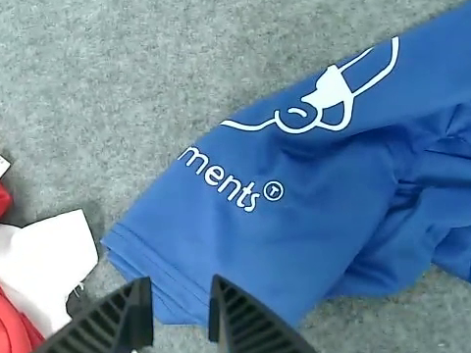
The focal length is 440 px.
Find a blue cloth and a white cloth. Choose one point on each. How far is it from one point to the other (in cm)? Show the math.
Blue cloth: at (349, 180), depth ≈ 26.8 cm
White cloth: at (39, 261), depth ≈ 27.8 cm
Difference across the image ≈ 19.7 cm
Depth difference = 27.8 - 26.8 = 1.0 cm
Total distance = sqrt(difference across the image^2 + depth difference^2) = sqrt(19.7^2 + 1.0^2) = 19.7 cm
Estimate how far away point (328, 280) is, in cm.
26.0
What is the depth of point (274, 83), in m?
0.310
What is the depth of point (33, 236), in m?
0.284
